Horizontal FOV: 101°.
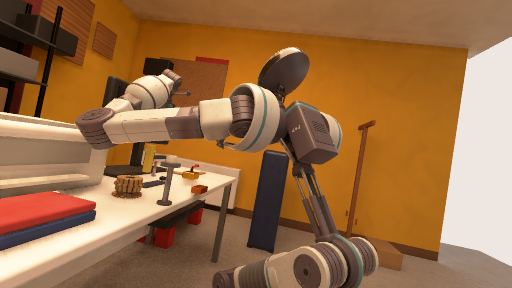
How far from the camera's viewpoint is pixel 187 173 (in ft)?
4.093

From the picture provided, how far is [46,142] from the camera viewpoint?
666 mm

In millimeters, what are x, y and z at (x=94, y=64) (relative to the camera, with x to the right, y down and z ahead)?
(-2194, -1080, 2893)

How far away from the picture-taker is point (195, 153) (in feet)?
10.684

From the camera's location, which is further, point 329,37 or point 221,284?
point 329,37

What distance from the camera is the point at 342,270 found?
534mm

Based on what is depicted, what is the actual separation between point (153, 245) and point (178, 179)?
970mm

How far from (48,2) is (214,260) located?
308.4 cm

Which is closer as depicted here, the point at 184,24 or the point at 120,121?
the point at 120,121

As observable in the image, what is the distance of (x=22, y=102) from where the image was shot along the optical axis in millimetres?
2201

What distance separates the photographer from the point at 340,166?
2946mm

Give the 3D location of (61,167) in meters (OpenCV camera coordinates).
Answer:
(-0.665, 0.080, 0.728)

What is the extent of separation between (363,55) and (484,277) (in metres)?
3.066

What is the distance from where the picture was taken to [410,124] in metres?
2.851

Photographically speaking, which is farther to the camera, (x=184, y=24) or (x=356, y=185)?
(x=184, y=24)

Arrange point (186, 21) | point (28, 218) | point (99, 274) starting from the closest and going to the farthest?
point (28, 218), point (99, 274), point (186, 21)

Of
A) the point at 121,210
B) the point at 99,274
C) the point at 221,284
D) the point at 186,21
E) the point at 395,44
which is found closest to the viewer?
the point at 121,210

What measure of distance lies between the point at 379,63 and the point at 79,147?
3.400 metres

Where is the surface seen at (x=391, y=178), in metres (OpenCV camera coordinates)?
(1.810, 0.461, 2.845)

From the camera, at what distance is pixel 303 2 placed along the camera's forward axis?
8.229 ft

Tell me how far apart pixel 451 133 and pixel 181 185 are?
3383 mm

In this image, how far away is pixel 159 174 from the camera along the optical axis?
137.9cm

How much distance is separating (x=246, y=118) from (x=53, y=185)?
2.249ft
